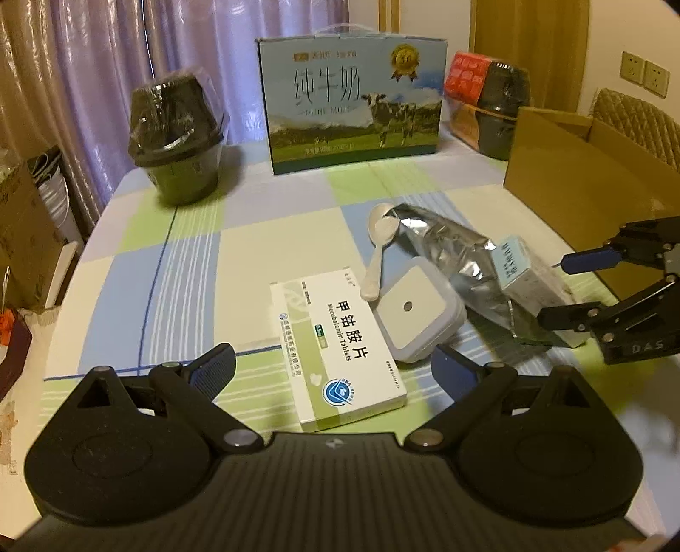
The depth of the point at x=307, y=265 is 0.305 m.
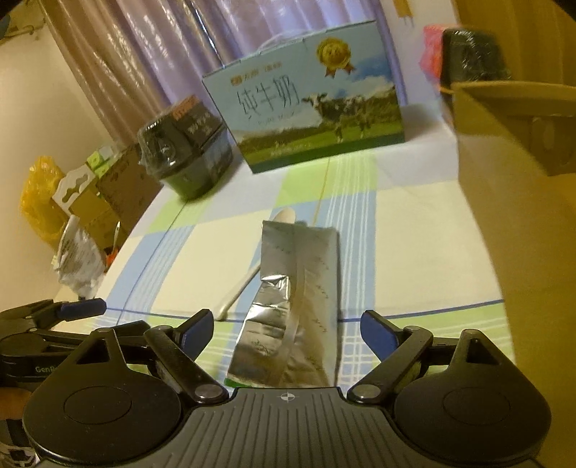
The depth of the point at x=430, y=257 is 0.233 m.
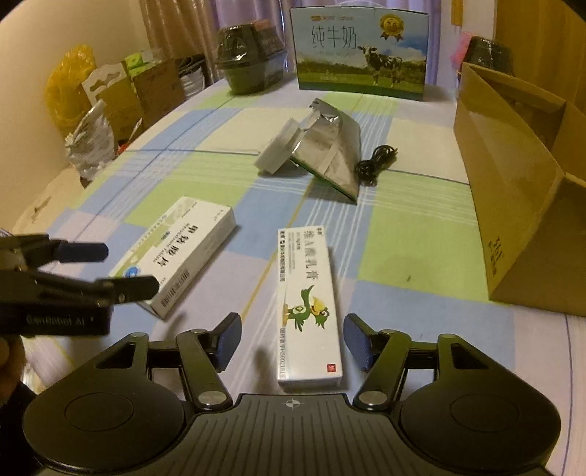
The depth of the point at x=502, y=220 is 0.181 m.
